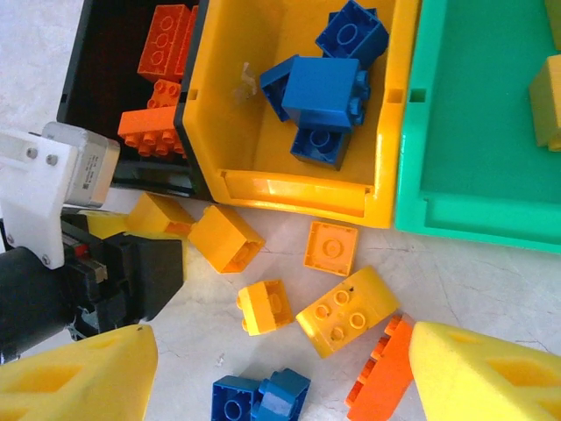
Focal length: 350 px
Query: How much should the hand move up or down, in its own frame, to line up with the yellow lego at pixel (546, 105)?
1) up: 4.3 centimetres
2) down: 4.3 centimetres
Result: 1
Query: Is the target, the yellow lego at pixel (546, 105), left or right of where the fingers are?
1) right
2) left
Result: 1
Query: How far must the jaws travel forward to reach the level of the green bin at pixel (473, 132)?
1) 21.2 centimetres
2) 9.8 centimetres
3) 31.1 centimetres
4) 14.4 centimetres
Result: 4
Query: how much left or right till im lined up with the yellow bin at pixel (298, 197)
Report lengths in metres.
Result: Right: 0.011 metres
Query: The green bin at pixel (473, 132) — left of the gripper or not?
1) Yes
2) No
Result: 2
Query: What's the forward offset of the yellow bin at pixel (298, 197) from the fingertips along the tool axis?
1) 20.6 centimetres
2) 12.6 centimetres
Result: 2
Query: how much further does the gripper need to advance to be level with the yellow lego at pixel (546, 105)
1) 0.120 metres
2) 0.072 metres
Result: 1
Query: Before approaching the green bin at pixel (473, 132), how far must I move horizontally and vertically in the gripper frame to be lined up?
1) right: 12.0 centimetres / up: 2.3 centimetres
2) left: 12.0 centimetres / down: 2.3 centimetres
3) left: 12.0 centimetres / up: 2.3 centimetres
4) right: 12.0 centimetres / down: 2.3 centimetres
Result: 1
